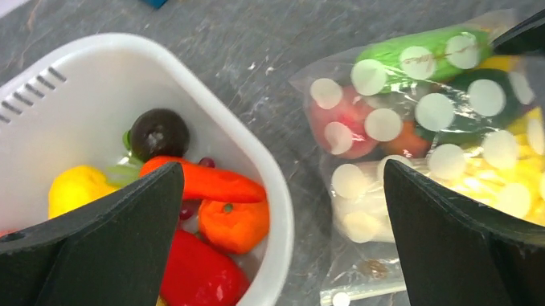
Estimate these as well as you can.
I need the approach-axis distance from the fingertips to the bag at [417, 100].
Answer: 10.8 centimetres
Relative to my gripper, is the bag on the left or the right?
Answer: right
